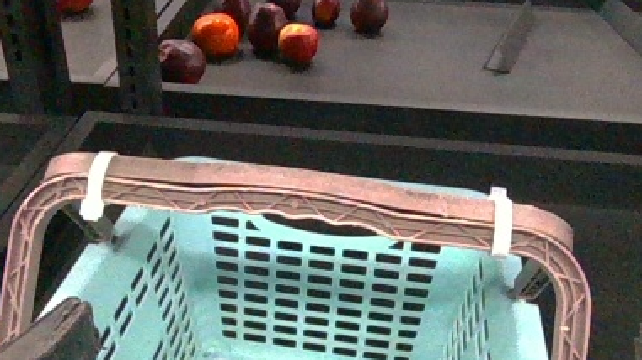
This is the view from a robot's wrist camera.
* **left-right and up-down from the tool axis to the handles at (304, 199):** 0.3 in to the left; 3.9 in down
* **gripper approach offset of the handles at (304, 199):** 7.5 in
